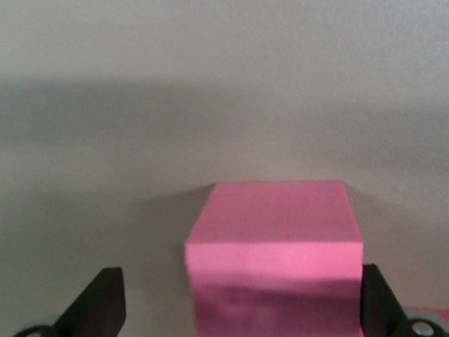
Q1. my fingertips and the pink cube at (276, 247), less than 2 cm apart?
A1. No

